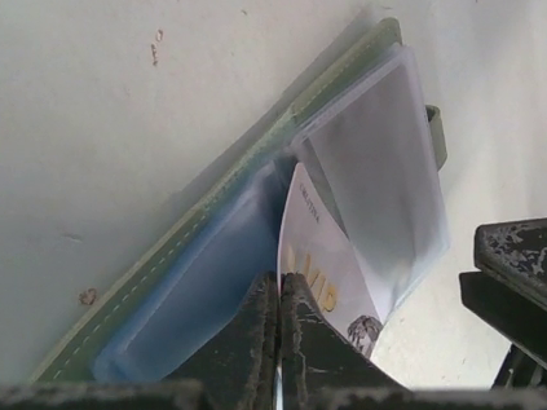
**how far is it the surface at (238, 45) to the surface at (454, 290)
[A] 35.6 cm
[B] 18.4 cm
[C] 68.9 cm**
B

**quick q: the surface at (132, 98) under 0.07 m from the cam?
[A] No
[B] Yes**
A

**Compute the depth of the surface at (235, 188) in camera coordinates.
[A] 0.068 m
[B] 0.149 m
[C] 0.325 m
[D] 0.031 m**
B

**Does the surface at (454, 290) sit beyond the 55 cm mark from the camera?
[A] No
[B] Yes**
A

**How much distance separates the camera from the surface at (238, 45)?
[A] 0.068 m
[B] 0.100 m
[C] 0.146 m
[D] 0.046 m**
C

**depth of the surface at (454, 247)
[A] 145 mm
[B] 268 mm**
B

